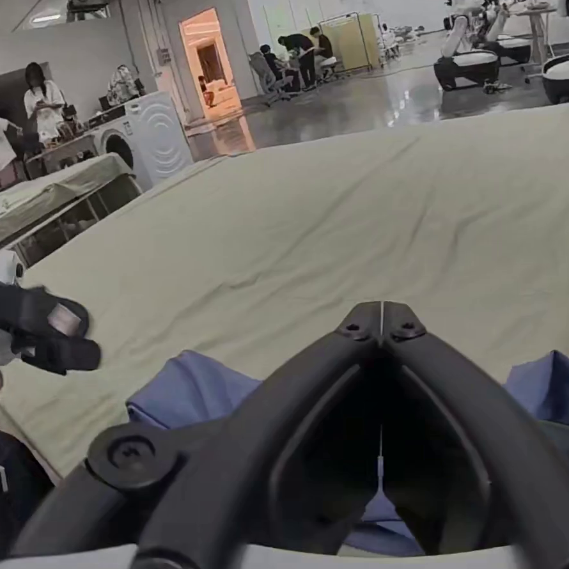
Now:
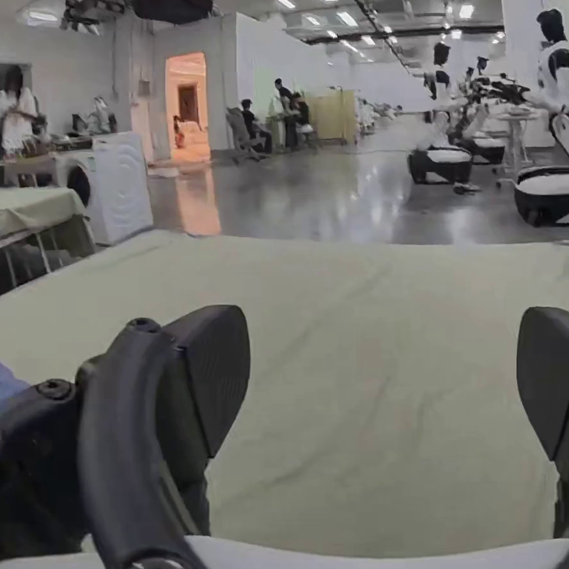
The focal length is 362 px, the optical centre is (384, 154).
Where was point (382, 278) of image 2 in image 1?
[412, 147]
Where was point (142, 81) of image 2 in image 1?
[160, 50]
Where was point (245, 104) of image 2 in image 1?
[265, 49]
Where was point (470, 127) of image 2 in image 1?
[492, 30]
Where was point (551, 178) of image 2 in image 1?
out of view
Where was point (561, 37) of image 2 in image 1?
out of view
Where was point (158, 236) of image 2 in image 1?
[199, 165]
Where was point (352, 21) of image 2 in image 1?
out of view
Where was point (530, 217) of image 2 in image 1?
[561, 103]
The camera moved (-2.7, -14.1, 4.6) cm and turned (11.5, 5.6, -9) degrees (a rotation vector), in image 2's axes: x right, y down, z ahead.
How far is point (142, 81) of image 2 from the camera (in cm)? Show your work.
Same point in image 1: (160, 50)
Lens distortion: too large to triangulate
Depth ≈ 657.2 cm
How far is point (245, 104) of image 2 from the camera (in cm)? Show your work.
Same point in image 1: (265, 49)
Lens distortion: too large to triangulate
Depth ≈ 645.8 cm
